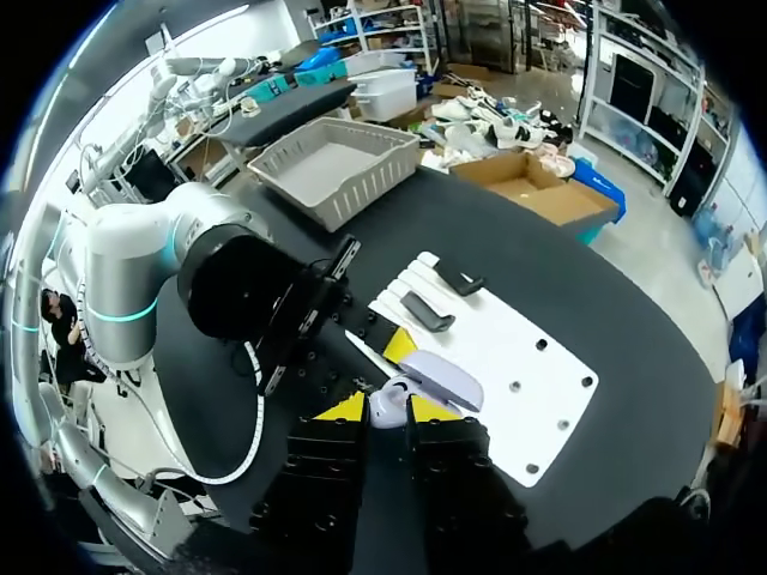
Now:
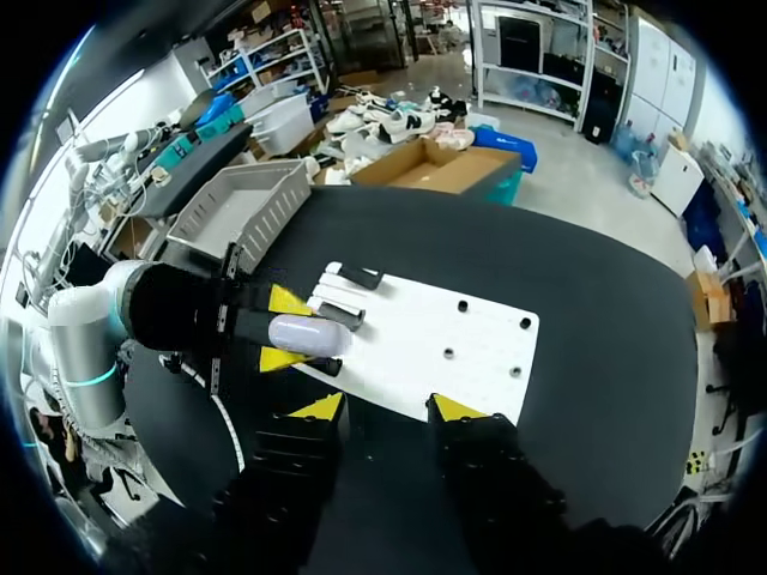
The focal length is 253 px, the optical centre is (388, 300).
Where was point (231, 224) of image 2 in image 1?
[325, 176]
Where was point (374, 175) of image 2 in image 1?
[473, 173]
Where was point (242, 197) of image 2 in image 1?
[339, 151]
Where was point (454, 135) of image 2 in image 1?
[557, 161]
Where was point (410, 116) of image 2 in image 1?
[521, 127]
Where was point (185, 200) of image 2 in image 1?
[272, 136]
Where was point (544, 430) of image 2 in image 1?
[563, 485]
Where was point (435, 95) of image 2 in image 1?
[546, 113]
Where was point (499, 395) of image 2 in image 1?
[540, 441]
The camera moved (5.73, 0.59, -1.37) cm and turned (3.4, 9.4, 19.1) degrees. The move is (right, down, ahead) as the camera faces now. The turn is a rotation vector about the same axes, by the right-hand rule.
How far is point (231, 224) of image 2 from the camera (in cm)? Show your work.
Match in image 1: (325, 176)
Lens distortion: too large to triangulate
Estimated depth ≈ 49.8 cm
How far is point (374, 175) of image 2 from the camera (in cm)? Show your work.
Match in image 1: (473, 173)
Lens distortion: too large to triangulate
Estimated depth ≈ 74.2 cm
